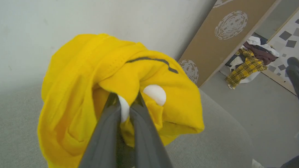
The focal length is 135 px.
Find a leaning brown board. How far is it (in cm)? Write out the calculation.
Location: (232, 26)
Edges: (216, 1), (252, 32)
Size in pixels = sqrt((252 - 216)**2 + (32 - 1)**2) = 48 px
True size ~ 26.0 cm
Depth = focal length * true size / size in pixels = 135 * 26.0 / 48 = 73.1 cm
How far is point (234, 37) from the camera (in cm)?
74.5
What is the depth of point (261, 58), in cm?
112.5
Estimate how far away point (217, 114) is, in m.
0.435
